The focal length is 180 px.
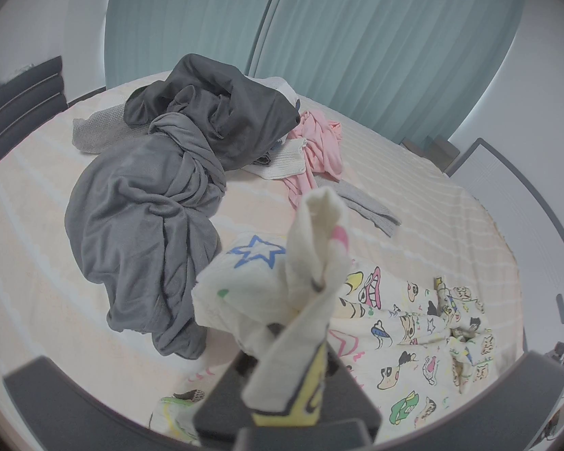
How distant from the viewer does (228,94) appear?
176 mm

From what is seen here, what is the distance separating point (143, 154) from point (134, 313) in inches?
5.15

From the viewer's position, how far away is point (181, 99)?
170 millimetres

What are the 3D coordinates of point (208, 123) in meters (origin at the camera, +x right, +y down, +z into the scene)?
(-0.085, -0.117, 0.176)

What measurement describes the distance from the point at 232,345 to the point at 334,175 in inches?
12.16

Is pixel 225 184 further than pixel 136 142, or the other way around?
pixel 225 184

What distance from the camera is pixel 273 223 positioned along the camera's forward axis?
238 mm

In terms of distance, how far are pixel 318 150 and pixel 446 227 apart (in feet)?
1.823

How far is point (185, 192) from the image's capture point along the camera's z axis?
158 mm

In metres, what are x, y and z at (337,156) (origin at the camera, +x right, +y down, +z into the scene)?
(0.099, -0.123, 0.291)

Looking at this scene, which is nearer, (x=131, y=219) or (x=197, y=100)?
(x=131, y=219)

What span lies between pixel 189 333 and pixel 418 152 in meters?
1.783

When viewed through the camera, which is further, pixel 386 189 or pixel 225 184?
pixel 386 189

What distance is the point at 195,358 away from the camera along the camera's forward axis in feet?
0.402

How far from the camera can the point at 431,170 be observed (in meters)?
0.827

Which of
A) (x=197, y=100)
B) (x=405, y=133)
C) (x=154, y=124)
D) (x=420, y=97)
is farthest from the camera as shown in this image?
(x=405, y=133)

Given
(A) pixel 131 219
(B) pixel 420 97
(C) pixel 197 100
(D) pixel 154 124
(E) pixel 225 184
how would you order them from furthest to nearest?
(B) pixel 420 97
(E) pixel 225 184
(C) pixel 197 100
(D) pixel 154 124
(A) pixel 131 219

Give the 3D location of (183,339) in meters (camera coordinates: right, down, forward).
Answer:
(-0.077, 0.090, 0.114)

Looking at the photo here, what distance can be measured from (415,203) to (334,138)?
389mm

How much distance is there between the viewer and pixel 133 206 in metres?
0.114

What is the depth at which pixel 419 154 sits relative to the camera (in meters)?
1.174

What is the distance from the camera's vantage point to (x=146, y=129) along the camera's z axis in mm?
187

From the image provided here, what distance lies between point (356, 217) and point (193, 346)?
30.7cm
